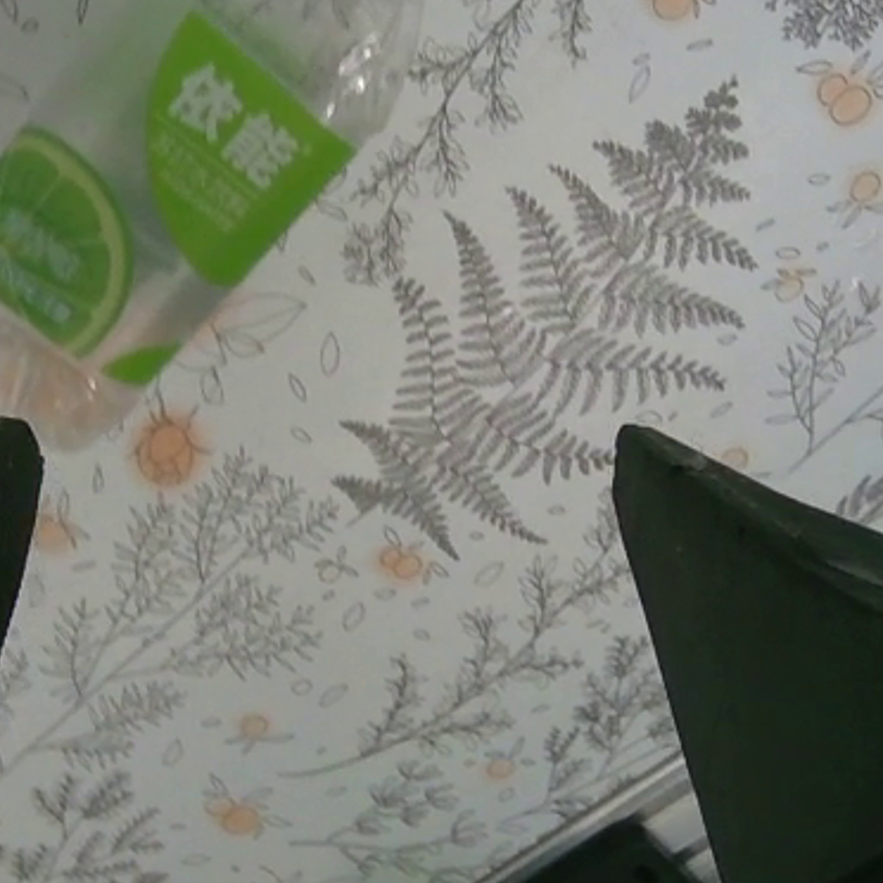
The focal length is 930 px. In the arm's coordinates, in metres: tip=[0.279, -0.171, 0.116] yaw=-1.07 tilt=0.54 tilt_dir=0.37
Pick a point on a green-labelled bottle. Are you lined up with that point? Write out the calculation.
Green-labelled bottle: at (160, 181)
Where the gripper would land: (295, 261)
Offset right in the picture ~ -0.029 m
Offset up in the picture ~ 0.033 m
Picture right, in the arm's axes = (cos(yaw), sin(yaw)) = (cos(-1.07), sin(-1.07)) = (0.480, -0.877)
Picture up, in the arm's axes = (-sin(yaw), cos(yaw)) = (0.877, 0.480)
Move = offset right * picture right + offset up * picture up = -0.029 * (0.480, -0.877) + 0.033 * (0.877, 0.480) = (0.015, 0.041) m
Goal = tip + move = (0.279, -0.171) + (0.015, 0.041) = (0.294, -0.130) m
Length of the move = sqrt(0.015**2 + 0.041**2) = 0.044 m
Lined up (within 0.02 m)? 0.044 >= 0.02, so no
